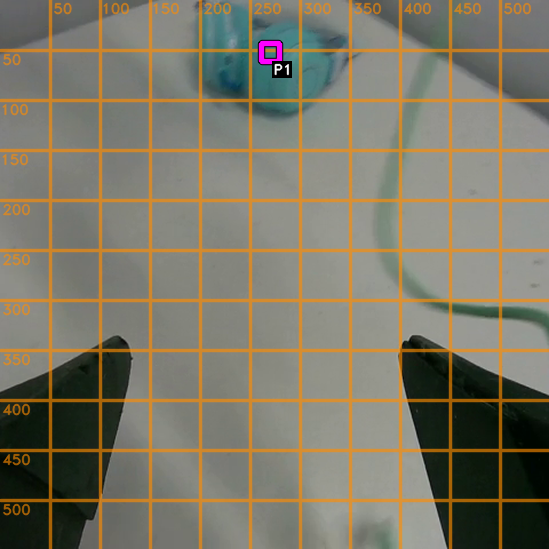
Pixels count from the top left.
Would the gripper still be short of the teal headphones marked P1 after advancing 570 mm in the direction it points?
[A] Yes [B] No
[B] No
